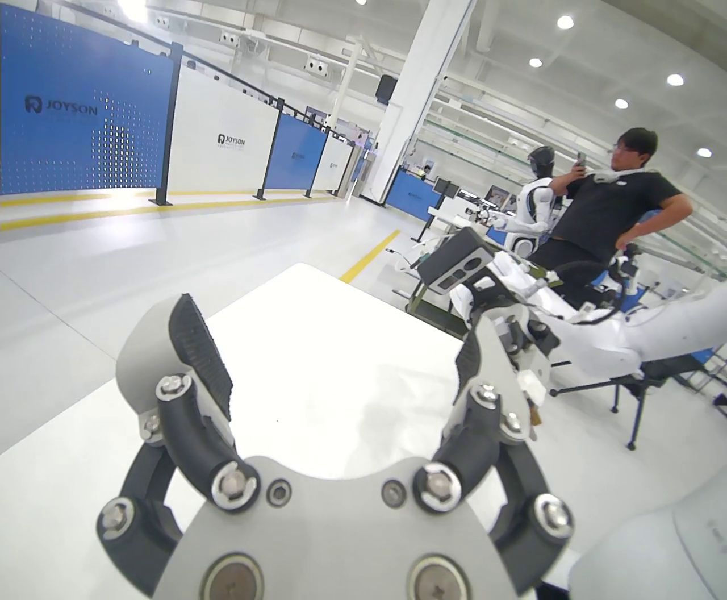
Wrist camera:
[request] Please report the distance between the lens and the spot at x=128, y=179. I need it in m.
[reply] Roughly 1.90 m from the viewpoint.
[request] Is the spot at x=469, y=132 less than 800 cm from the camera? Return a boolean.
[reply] true
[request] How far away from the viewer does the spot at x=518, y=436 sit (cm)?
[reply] Close to 8 cm.
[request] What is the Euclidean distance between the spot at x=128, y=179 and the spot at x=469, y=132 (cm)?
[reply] My estimate is 598 cm.
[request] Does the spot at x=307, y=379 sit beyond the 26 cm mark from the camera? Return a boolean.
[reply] true
